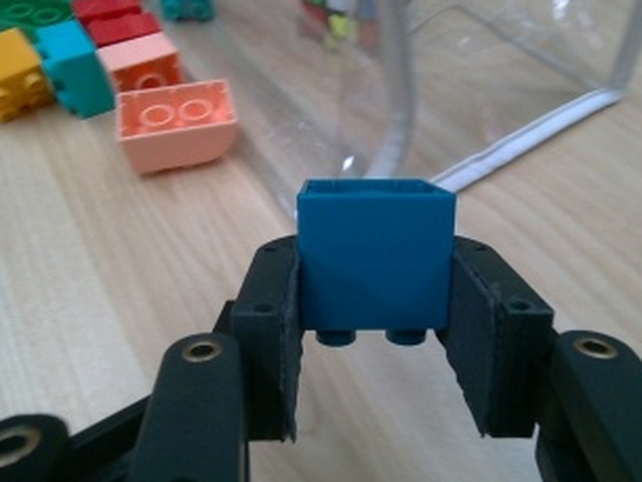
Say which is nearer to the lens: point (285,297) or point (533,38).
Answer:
point (285,297)
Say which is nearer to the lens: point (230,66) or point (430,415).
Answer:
point (430,415)
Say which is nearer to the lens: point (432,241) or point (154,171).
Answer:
point (432,241)
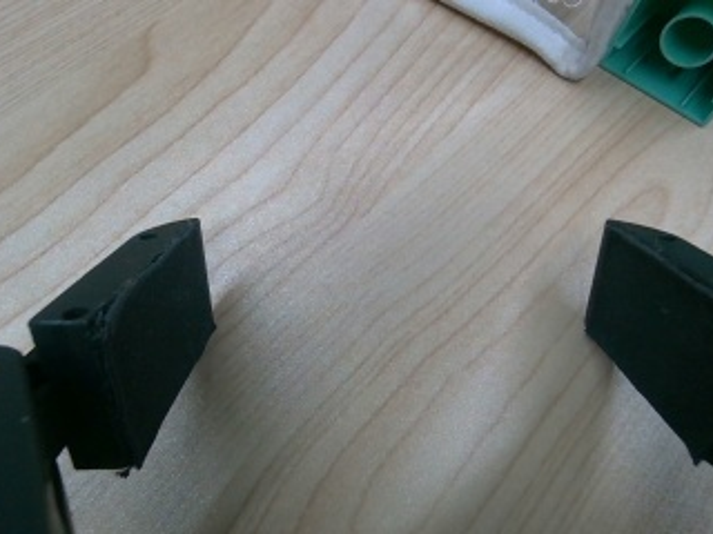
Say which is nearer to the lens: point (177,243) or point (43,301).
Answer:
point (177,243)
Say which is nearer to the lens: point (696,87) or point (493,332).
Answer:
point (493,332)
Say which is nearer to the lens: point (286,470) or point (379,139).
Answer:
point (286,470)
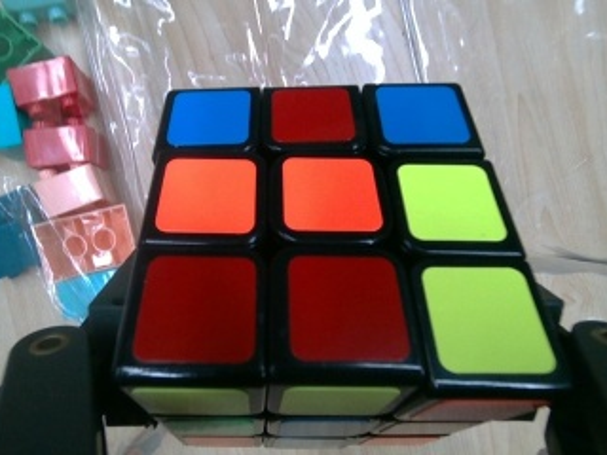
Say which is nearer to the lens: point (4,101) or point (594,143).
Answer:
point (4,101)
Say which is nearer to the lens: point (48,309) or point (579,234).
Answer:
point (48,309)
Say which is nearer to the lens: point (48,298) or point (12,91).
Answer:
point (12,91)
